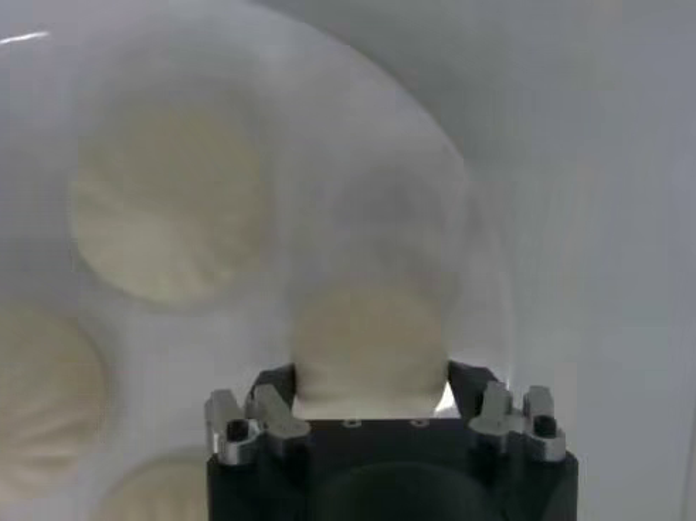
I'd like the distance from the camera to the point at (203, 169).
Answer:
201 mm.
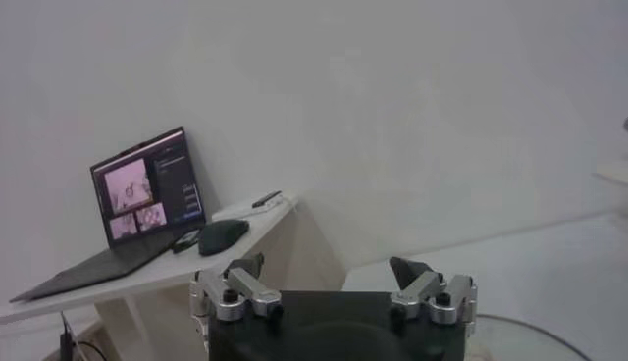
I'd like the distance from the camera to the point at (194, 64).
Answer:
777 mm.
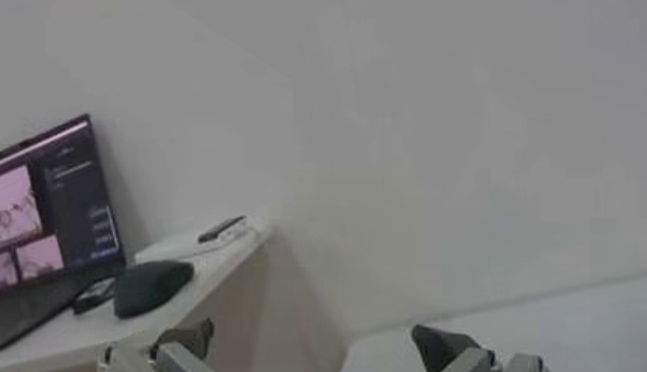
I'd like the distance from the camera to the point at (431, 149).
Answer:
684 mm.
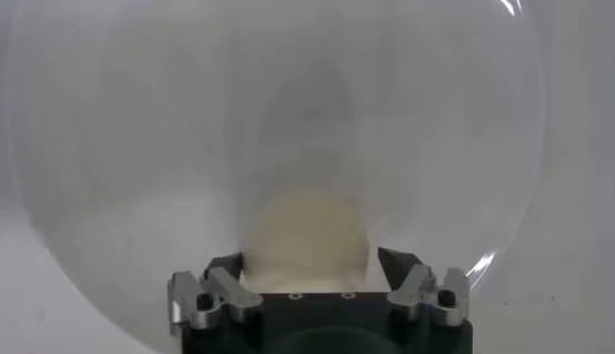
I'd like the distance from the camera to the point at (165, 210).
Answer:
218 mm.
